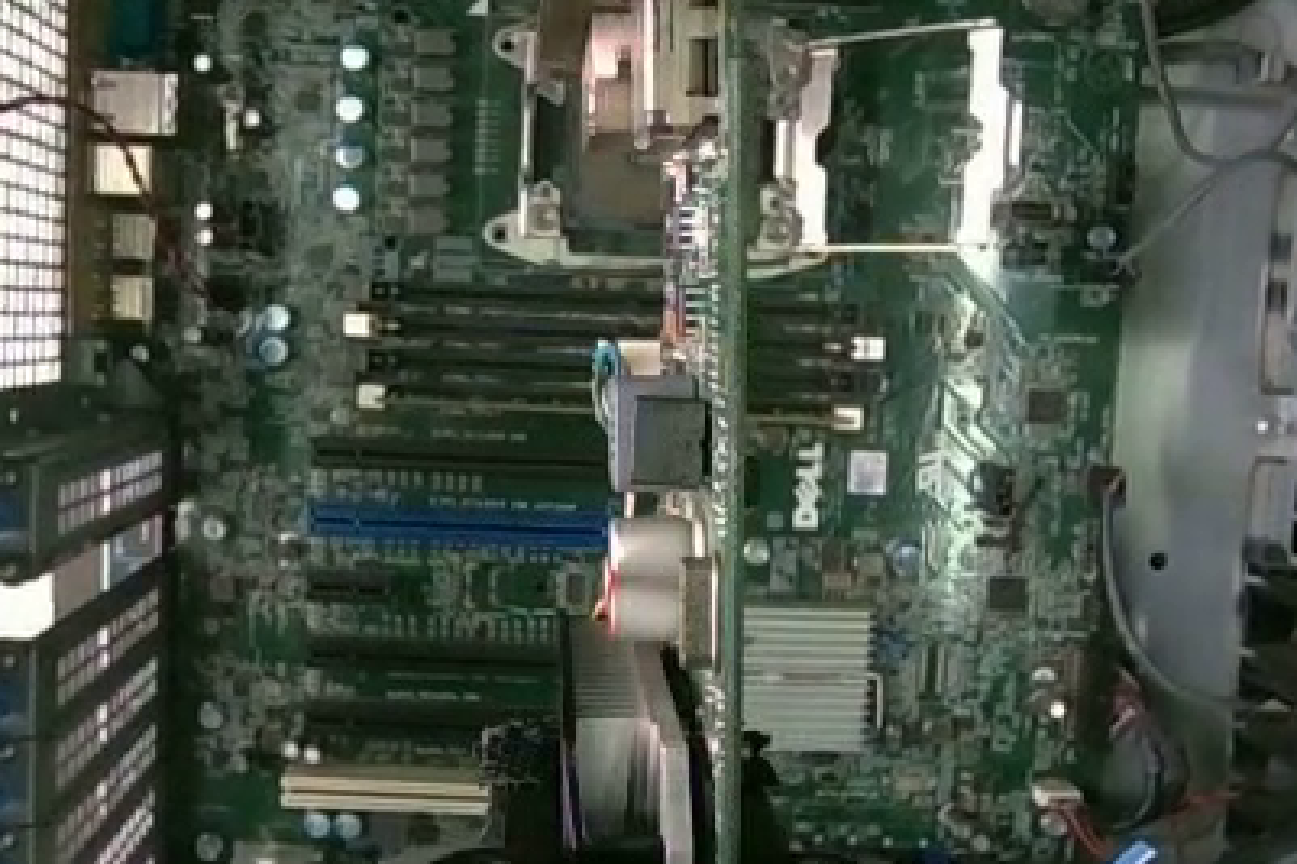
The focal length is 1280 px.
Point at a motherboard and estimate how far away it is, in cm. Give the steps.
Pixel: (386, 266)
Endpoints: (115, 340), (1114, 366)
Size in pixels = sqrt((1114 - 115)^2 + (366 - 340)^2) = 999 px
Actual size ≈ 30.2 cm
Distance from the camera = focal length * actual size / size in pixels = 1280 * 30.2 / 999 = 38.7 cm
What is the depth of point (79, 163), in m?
0.348
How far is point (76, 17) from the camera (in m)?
0.342
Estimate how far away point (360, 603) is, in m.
0.390
